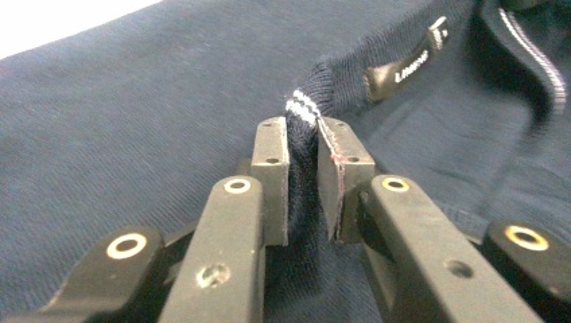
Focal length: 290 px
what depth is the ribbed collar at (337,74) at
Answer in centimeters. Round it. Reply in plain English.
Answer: The camera is separated from the ribbed collar at (337,74) by 12 centimeters.
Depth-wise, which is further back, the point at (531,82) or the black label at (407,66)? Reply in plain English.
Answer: Given the point at (531,82) and the black label at (407,66), the farther one from the lens is the point at (531,82).
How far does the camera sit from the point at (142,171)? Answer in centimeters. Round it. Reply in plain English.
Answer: The point at (142,171) appears at a camera distance of 13 centimeters.
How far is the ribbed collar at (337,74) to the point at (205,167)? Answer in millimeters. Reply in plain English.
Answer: Between the ribbed collar at (337,74) and the point at (205,167), the distance is 74 millimeters.
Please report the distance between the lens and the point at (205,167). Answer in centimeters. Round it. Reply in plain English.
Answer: Looking through the camera, the point at (205,167) is about 14 centimeters away.
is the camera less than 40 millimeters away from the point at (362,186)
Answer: No
